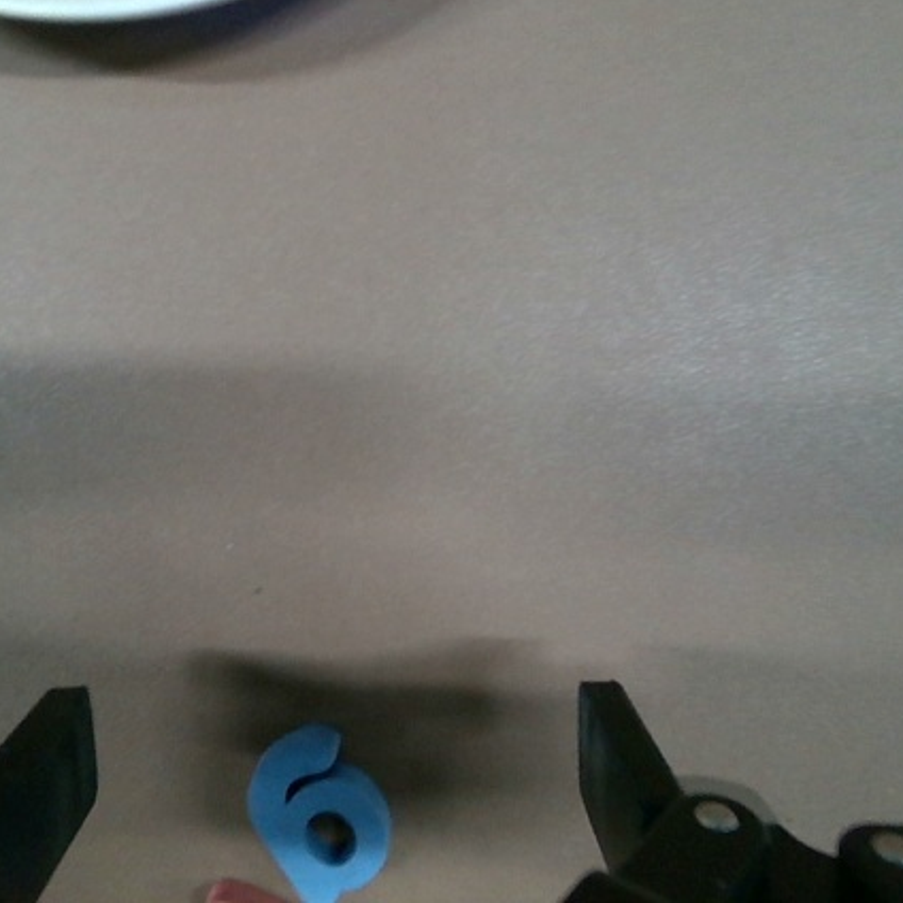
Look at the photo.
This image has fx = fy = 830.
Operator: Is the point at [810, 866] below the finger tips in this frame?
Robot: Yes.
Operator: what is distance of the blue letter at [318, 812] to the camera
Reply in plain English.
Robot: I'd say 17cm.
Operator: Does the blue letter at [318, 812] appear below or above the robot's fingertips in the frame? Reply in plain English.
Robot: The blue letter at [318, 812] appears below the robot's fingertips in the frame.
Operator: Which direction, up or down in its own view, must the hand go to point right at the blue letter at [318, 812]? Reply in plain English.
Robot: Go down.
